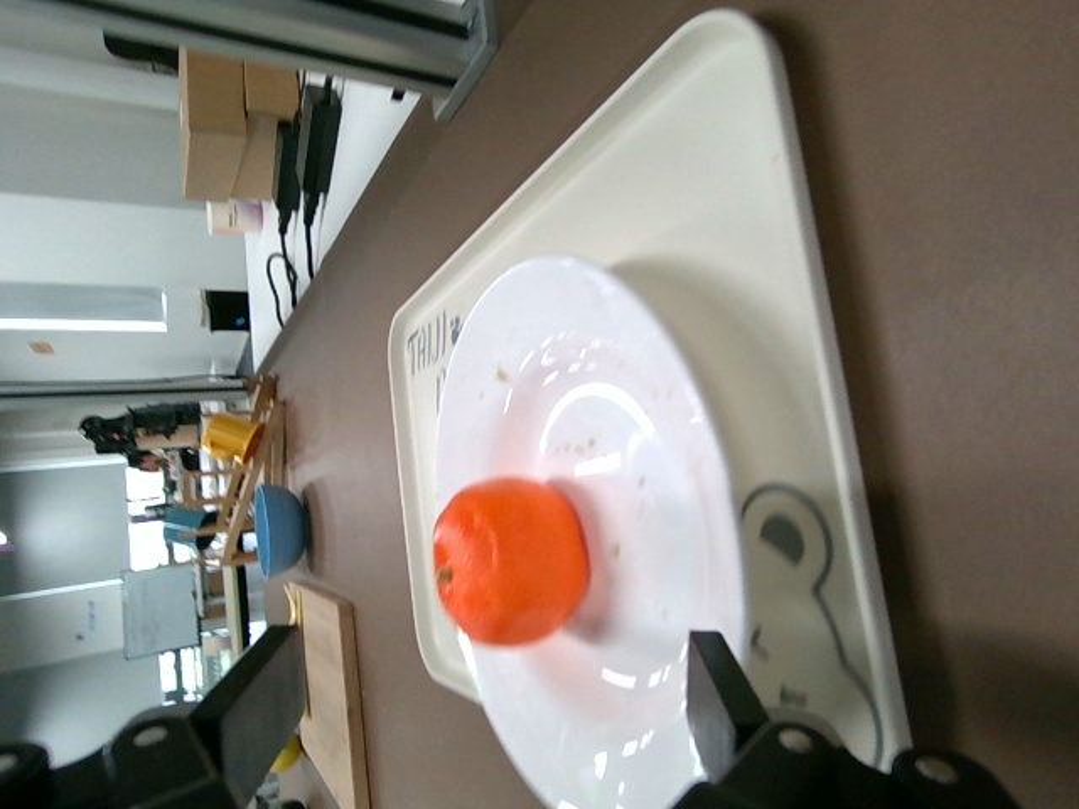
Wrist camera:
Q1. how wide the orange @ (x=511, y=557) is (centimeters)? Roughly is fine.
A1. 7 centimeters

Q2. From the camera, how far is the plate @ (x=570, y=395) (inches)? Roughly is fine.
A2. 12 inches

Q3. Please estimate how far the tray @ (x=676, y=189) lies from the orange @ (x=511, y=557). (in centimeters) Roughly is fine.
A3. 16 centimeters

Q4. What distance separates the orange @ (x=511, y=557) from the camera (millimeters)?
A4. 270 millimeters

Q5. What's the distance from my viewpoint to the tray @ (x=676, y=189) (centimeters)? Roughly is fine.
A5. 24 centimeters

